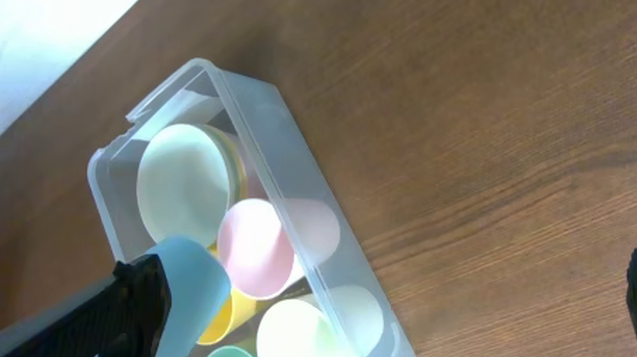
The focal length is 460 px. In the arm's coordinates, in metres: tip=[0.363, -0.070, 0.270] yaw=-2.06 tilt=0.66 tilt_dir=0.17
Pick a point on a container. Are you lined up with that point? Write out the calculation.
Container: at (252, 121)
Where the gripper would land if lowered straight down: (545, 185)
Error right in the image ≈ -0.225 m
Error up in the image ≈ 0.049 m
Image right, in the arm's axes = (cos(yaw), sin(yaw)) = (cos(-2.06), sin(-2.06)) = (-0.470, -0.883)
Image up, in the arm's axes = (-sin(yaw), cos(yaw)) = (0.883, -0.470)
Move = error right × image right + error up × image up = -0.225 × (-0.470, -0.883) + 0.049 × (0.883, -0.470) = (0.149, 0.176) m
Goal = tip + move = (0.363, -0.070) + (0.149, 0.176) = (0.512, 0.106) m
Length of the move = √(0.149² + 0.176²) = 0.231 m
Lined up (within 0.02 m)? 0.231 ≥ 0.02, so no
